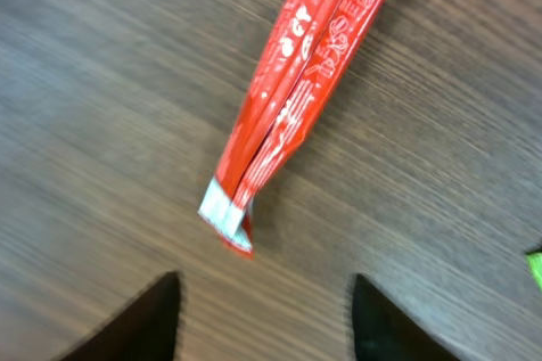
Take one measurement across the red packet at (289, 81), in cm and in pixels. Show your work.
Real span ≈ 2.7 cm
Opposite edges: (259, 64), (326, 101)
Apparent span = √((326 - 259)² + (101 - 64)²) = 77 px
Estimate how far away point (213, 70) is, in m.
0.146
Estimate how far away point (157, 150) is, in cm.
16.6
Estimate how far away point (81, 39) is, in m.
0.150
